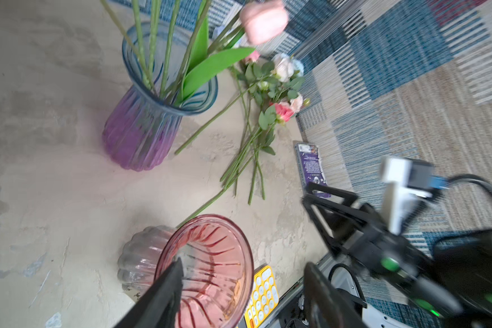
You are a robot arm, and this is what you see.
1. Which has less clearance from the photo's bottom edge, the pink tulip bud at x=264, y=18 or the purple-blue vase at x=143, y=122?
The purple-blue vase
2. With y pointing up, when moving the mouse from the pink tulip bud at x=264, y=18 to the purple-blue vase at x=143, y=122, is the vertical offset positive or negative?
Negative
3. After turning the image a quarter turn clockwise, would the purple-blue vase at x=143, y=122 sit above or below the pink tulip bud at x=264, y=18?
Above
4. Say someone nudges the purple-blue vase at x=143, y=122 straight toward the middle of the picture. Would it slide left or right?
Right
